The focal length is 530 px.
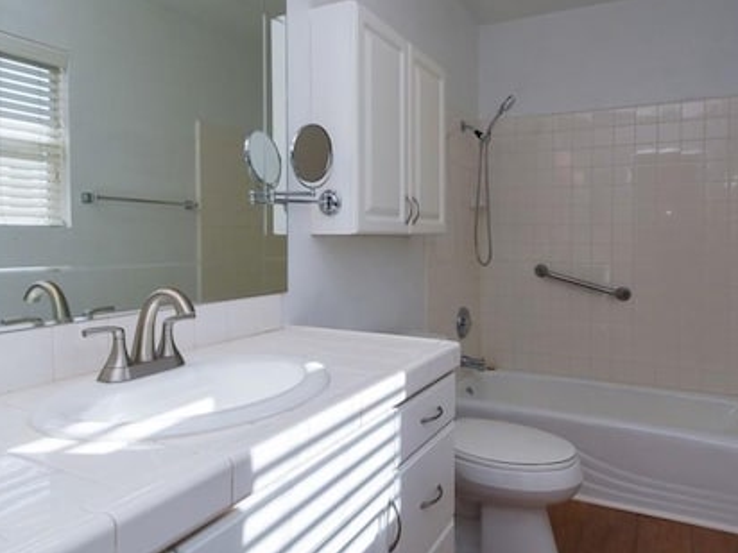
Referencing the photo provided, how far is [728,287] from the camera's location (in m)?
2.61

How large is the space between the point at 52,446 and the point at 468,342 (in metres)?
2.49

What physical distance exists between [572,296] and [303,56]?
207 centimetres

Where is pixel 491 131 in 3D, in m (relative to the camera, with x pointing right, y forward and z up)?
(0.74, 3.12, 0.88)

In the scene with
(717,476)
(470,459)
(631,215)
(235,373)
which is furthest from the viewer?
(631,215)

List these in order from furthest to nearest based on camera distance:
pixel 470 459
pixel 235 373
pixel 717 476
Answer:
pixel 717 476 > pixel 470 459 > pixel 235 373

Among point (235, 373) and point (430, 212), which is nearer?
point (235, 373)

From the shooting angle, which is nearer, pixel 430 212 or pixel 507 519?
pixel 507 519

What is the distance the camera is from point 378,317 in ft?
7.02

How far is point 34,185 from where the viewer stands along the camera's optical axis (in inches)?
39.7

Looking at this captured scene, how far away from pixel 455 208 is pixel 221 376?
6.30 feet

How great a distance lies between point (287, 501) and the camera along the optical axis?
808 mm

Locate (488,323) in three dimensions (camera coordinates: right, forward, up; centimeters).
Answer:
(73, 321, -28)

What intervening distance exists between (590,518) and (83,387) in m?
2.02

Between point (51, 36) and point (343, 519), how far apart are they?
1073 millimetres

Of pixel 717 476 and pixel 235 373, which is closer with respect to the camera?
pixel 235 373

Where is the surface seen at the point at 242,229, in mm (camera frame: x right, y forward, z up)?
(-354, 1481, 134)

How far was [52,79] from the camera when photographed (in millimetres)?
1026

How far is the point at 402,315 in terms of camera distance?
2.31m

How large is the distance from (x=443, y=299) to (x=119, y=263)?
1.81m

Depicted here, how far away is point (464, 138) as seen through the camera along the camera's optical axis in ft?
9.58

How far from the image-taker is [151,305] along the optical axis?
1077 millimetres

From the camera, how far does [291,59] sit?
1.62 metres
